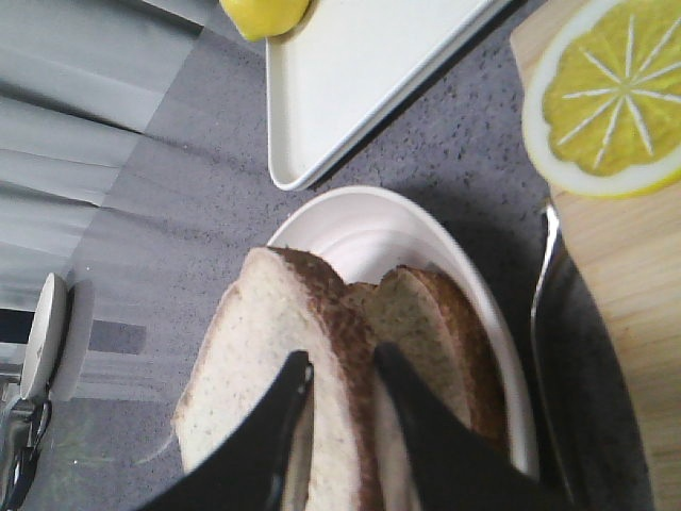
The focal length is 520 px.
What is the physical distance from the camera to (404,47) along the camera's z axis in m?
0.25

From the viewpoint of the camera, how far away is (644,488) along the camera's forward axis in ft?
0.41

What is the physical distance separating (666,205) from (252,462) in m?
0.11

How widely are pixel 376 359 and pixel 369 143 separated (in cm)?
16.6

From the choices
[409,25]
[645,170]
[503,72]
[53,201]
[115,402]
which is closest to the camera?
[645,170]

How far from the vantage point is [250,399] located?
18.6 cm

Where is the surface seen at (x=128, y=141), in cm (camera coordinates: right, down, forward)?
(-28.9, -14.1, 72.9)

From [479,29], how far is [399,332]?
0.12m

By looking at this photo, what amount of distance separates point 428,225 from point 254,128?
0.827ft

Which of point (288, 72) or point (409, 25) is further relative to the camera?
point (288, 72)

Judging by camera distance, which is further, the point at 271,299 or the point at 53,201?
the point at 53,201

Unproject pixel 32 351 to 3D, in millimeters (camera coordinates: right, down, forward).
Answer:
(-571, 203, 990)

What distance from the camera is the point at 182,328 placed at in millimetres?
420

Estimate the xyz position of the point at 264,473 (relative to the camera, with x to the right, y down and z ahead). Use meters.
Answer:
(-0.010, 0.030, 0.069)

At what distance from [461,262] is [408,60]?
0.414 ft

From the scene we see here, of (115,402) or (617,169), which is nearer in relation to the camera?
(617,169)

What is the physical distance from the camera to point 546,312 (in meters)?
0.15

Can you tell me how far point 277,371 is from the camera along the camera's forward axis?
171 millimetres

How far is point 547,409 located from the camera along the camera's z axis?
0.14m

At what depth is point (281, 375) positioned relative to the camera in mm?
99

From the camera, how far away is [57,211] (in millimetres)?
877

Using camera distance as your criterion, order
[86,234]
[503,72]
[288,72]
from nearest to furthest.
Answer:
1. [503,72]
2. [288,72]
3. [86,234]

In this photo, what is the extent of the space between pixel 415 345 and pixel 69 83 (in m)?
0.62
